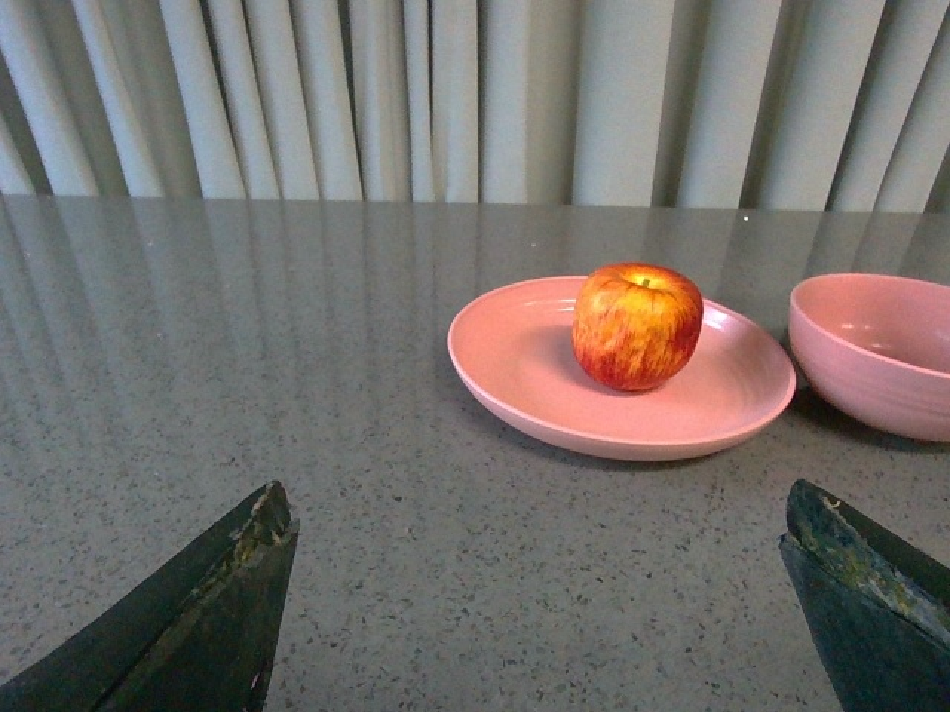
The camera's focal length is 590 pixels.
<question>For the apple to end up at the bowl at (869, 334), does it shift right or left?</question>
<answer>right</answer>
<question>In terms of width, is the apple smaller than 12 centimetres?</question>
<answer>yes</answer>
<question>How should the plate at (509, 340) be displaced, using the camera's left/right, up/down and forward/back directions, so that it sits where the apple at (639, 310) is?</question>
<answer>right: 6.0 centimetres, up: 1.2 centimetres and back: 8.3 centimetres</answer>
